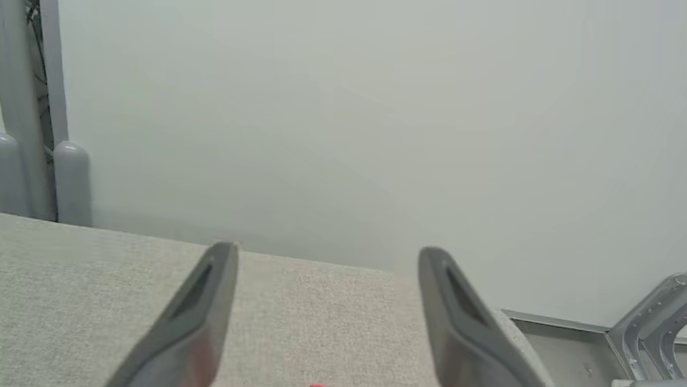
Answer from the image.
Question: Estimate how far from the lens point column 132, row 56 is. [cm]
Answer: 50.9 centimeters

Question: farther from camera: point column 7, row 376 or point column 482, row 366?
Answer: Point column 7, row 376

Question: In this picture, how far from the camera is point column 480, row 374, in cm?
Answer: 7.3 centimeters

Question: please estimate depth for point column 442, row 169
[cm]
Answer: 64.3 centimeters

Question: Report the depth value at point column 184, row 85. [cm]
Answer: 53.5 centimeters

Question: What depth does the camera see point column 4, row 80 at, in cm?
Answer: 50.5 centimeters

